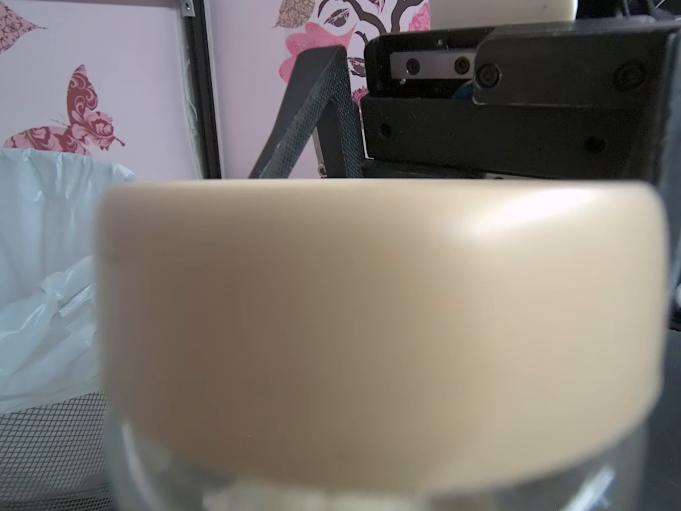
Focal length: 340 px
Pixel x=13, y=191 lies at roughly 345 millimeters from the camera.
Looking through the camera, pixel x=34, y=220 is about 352 millimeters away.
Between pixel x=70, y=344 and pixel x=82, y=38, the lens is nearest to pixel x=70, y=344.
